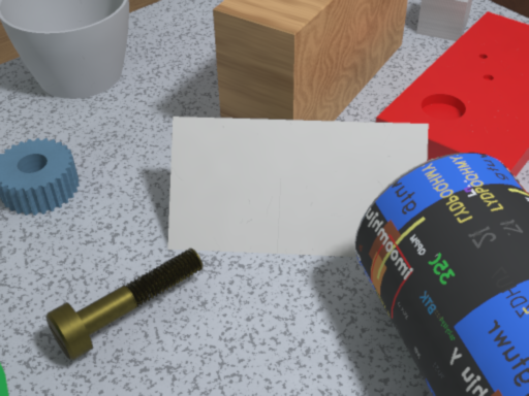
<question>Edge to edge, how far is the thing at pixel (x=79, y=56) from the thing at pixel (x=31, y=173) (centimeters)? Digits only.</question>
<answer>5.3</answer>
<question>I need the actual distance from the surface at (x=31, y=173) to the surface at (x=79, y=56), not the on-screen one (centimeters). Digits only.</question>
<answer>8.3</answer>
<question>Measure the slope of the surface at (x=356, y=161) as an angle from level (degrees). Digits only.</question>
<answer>45</answer>
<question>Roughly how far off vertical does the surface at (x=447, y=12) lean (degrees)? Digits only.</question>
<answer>0</answer>
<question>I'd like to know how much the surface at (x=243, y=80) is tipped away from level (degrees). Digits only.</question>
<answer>90</answer>
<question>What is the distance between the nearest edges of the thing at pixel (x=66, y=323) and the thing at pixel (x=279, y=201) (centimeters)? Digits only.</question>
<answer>1.4</answer>
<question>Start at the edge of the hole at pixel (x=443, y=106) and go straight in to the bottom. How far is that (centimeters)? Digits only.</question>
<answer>0.7</answer>
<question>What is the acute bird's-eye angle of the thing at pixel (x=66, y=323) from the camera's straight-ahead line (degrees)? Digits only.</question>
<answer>53</answer>
